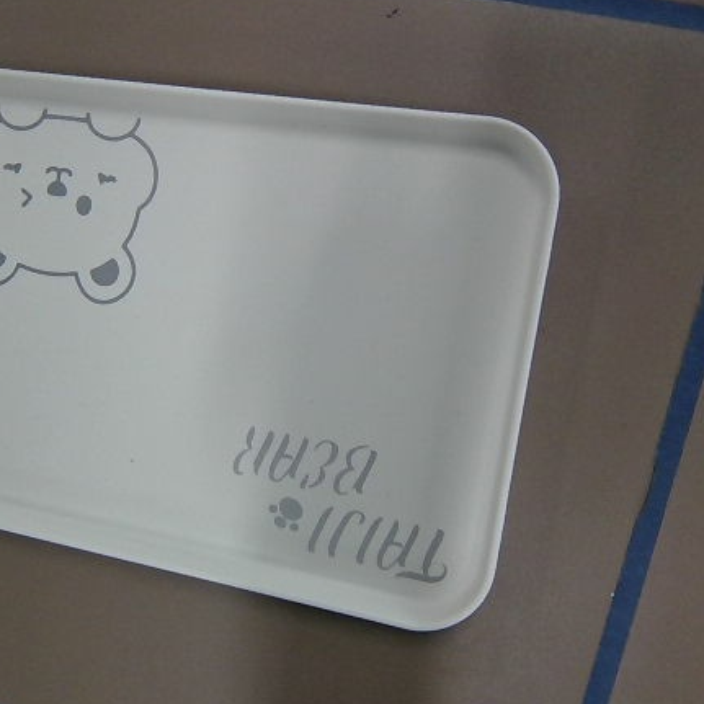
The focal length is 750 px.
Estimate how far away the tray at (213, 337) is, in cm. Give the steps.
Actual size ≈ 22.4 cm
Edges: (170, 568), (249, 95)
Size in pixels = √((249 - 170)² + (568 - 95)²) = 480 px
Depth = focal length · actual size / size in pixels = 750 · 22.4 / 480 = 35.0 cm
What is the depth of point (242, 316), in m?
0.35
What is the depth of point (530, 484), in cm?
32.7
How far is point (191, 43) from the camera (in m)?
0.35
